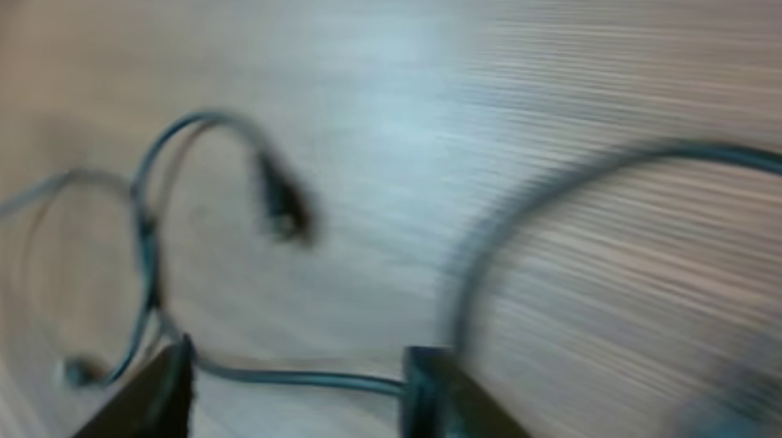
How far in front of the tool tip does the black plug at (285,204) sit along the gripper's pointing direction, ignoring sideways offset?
19.6 cm.

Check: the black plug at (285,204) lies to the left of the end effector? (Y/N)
Y.

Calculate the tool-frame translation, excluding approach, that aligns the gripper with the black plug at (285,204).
Left 1.2 cm / down 8.2 cm.

